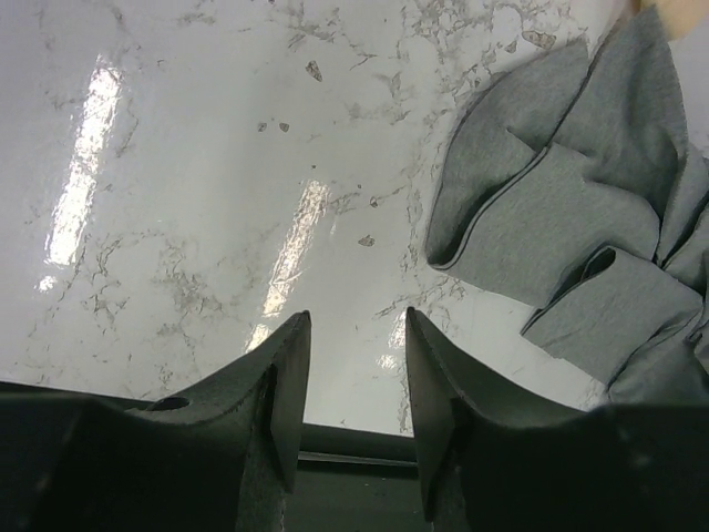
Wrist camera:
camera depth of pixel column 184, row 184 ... 0.23 m.
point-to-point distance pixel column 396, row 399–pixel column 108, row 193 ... 0.24 m.
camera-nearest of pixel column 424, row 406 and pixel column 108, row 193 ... Pixel column 424, row 406.
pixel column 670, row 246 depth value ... 0.34 m.
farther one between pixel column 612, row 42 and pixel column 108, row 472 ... Pixel column 612, row 42.
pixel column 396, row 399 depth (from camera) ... 0.33 m.
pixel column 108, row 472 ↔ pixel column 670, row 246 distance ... 0.41 m.
